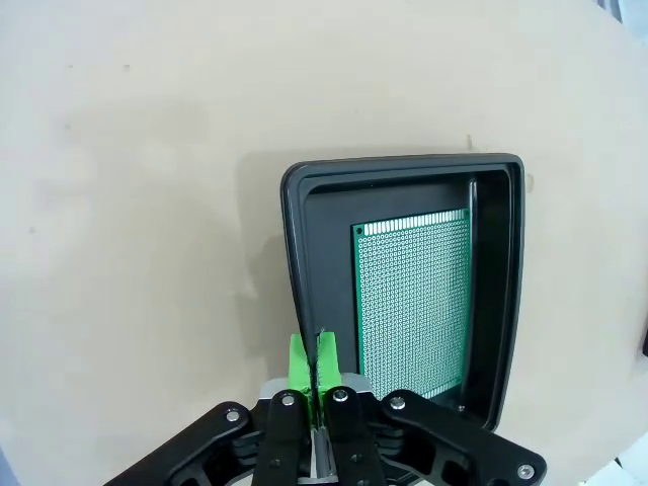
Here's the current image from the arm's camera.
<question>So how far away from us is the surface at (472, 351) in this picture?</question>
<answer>207 millimeters</answer>
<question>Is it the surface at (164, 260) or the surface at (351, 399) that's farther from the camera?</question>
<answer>the surface at (164, 260)</answer>
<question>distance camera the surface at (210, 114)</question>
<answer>160 millimeters</answer>
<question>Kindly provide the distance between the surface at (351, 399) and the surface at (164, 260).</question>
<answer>114 millimeters</answer>
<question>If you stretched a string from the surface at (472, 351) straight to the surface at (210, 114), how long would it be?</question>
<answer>199 millimeters</answer>
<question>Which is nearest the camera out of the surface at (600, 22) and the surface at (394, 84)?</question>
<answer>the surface at (394, 84)</answer>
